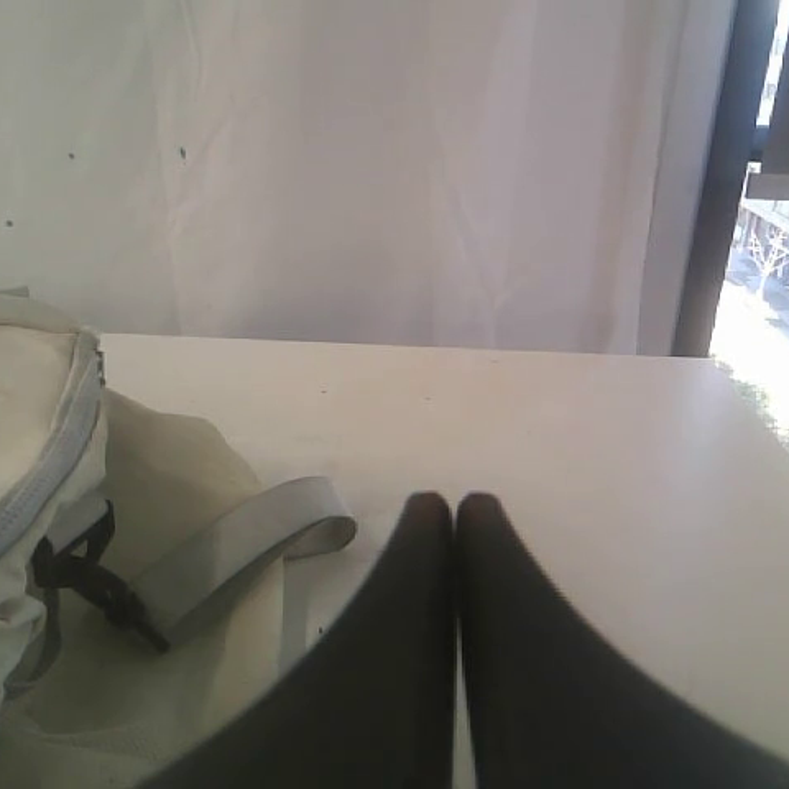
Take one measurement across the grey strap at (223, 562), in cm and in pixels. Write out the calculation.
Real size ~ 11.6 cm
Edge pixels: (147, 605), (339, 499)
Size in pixels = sqrt((339 - 147)**2 + (605 - 499)**2) = 219 px
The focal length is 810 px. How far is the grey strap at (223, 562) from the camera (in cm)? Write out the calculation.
Depth = focal length * real size / size in pixels = 810 * 11.6 / 219 = 42.9 cm
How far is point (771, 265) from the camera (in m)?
1.06
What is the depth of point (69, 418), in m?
0.32
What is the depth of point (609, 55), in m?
0.71
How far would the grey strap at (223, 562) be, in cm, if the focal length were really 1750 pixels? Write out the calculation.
Depth = focal length * real size / size in pixels = 1750 * 11.6 / 219 = 92.7 cm
